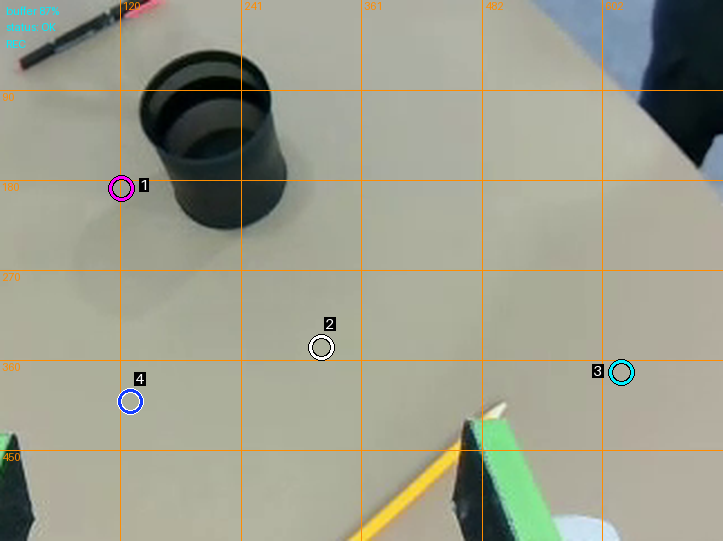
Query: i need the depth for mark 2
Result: Mark 2 sits about 52.5 cm away.
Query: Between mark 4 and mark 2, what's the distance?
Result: roughly 12.9 cm
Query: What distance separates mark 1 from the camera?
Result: I'd say 56.8 cm.
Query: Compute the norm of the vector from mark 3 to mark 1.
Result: Looks like 37.1 cm.
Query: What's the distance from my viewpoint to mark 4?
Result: I'd estimate 51.2 cm.
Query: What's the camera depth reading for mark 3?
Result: It's 51.7 cm away.
